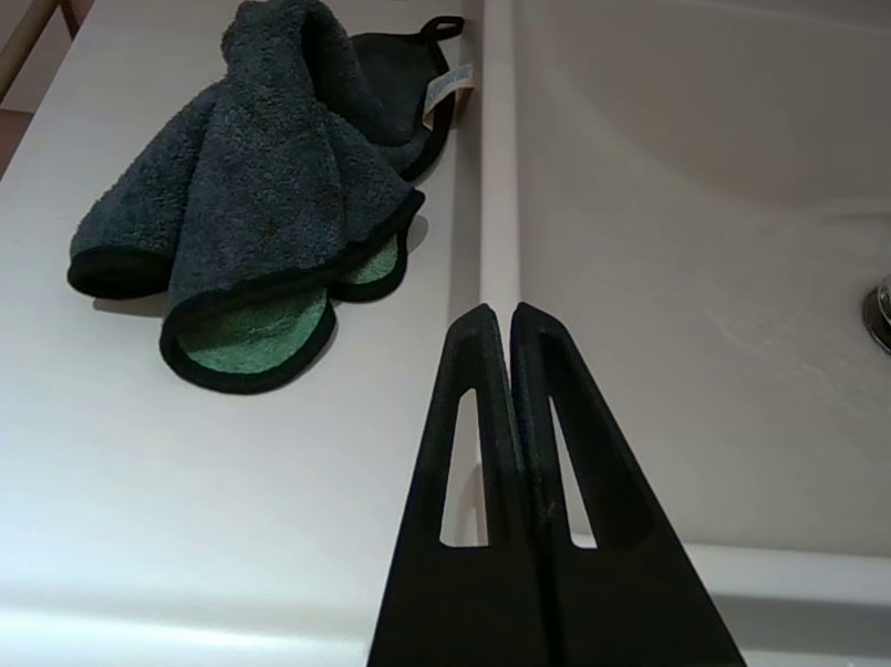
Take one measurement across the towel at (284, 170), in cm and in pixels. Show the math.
True size ≈ 11.6 cm
Opposite edges: (191, 101), (404, 259)
Size in the image = √((404 - 191)² + (259 - 101)²) = 265 px
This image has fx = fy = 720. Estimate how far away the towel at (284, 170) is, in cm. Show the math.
Depth = focal length × true size / size in the image = 720 × 11.6 / 265 = 31.5 cm
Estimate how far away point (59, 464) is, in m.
0.284
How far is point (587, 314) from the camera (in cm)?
39.8
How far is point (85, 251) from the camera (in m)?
0.286
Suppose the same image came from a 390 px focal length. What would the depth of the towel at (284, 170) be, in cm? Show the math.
Depth = focal length × true size / size in the image = 390 × 11.6 / 265 = 17.1 cm
